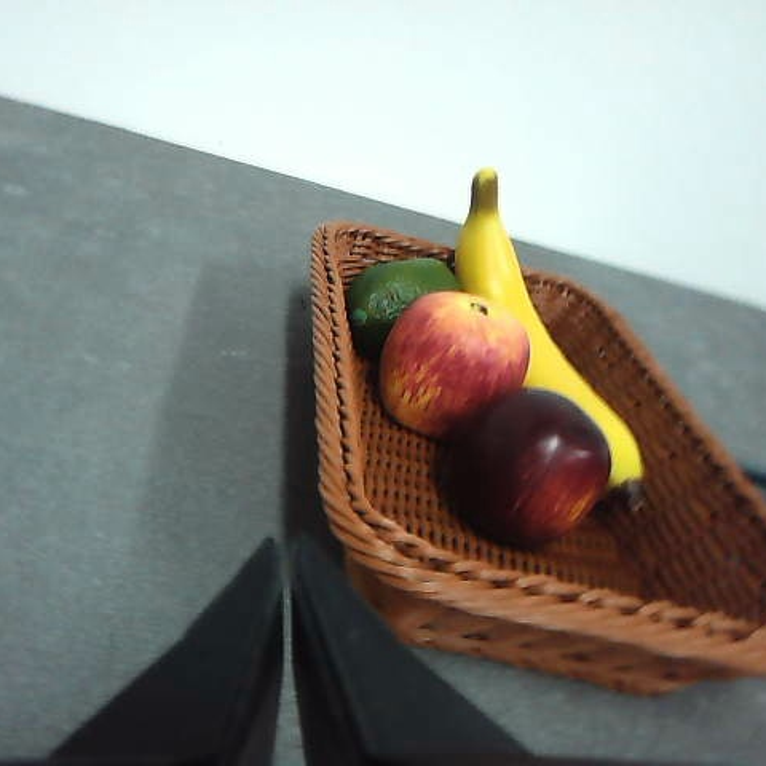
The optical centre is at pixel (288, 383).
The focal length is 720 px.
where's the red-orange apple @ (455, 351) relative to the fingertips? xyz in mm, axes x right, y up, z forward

76, 44, 209

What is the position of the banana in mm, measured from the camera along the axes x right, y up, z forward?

114, 65, 416

